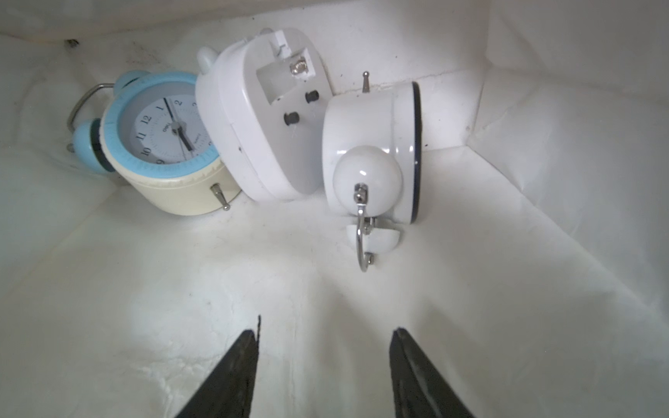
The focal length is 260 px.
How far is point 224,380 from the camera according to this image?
0.231 ft

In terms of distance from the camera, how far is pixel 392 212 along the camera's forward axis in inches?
5.46

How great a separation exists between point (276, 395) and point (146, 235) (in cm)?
12.4

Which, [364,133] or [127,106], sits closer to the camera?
[364,133]

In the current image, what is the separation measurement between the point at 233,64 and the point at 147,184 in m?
0.08

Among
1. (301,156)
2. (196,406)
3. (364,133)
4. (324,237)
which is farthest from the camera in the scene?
(324,237)

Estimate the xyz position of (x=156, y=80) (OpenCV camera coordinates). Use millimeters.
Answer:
(-119, -80, 166)

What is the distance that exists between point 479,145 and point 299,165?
125 millimetres

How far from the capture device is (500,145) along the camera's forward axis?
177mm

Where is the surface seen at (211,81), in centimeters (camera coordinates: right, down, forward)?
(-6.2, -6.0, 12.6)

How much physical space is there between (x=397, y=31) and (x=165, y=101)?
156 mm

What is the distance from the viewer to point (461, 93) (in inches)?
6.70

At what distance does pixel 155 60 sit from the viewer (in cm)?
17.5

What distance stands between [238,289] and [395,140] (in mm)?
121

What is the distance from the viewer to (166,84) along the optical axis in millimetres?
168

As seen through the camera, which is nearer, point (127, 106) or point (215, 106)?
point (215, 106)

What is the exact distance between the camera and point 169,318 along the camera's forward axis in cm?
14.4

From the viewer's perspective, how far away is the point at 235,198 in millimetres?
188

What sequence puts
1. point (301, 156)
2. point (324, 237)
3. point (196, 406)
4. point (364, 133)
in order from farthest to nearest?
point (324, 237) → point (301, 156) → point (364, 133) → point (196, 406)

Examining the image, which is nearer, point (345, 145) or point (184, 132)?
point (345, 145)

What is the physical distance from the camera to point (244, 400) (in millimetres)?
83

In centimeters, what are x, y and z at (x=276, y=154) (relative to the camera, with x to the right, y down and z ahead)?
(-3.1, -2.7, 13.6)

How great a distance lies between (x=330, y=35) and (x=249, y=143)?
84 millimetres
